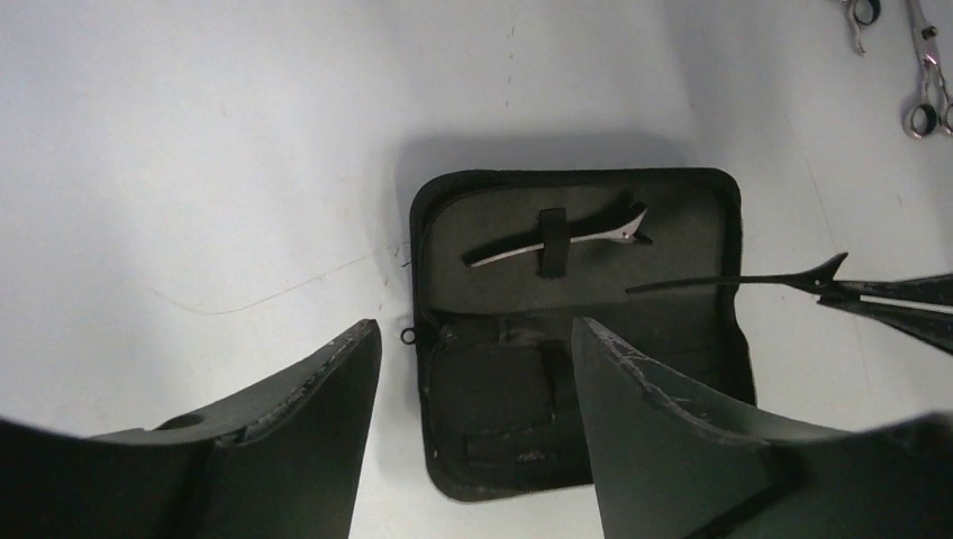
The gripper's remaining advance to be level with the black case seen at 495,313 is 8.8 centimetres.
